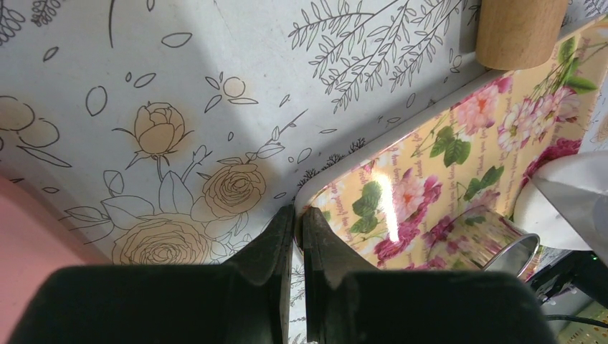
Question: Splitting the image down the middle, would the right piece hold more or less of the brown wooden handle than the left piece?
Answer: more

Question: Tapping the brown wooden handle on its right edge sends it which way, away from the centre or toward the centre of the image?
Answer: toward the centre

